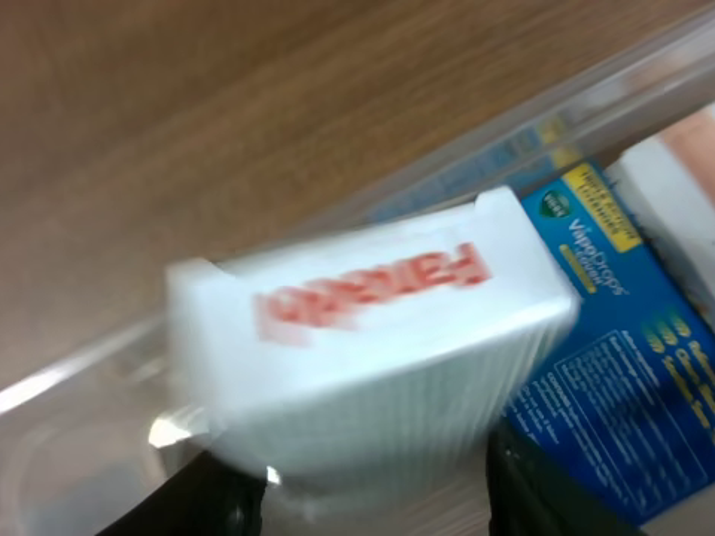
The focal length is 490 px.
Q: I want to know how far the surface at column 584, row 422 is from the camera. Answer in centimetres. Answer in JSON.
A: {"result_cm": 15.0}
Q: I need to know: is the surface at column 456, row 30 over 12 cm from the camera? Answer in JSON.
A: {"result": true}
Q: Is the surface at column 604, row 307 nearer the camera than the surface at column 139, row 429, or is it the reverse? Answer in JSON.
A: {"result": "surface at column 604, row 307"}
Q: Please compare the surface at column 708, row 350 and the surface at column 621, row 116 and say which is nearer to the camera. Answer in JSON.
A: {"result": "surface at column 708, row 350"}
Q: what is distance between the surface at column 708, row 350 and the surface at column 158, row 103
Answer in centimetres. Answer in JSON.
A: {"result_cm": 24.5}
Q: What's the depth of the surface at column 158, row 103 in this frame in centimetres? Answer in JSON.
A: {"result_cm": 23.1}
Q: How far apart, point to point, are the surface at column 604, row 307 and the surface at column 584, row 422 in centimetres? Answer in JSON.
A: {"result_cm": 3.7}
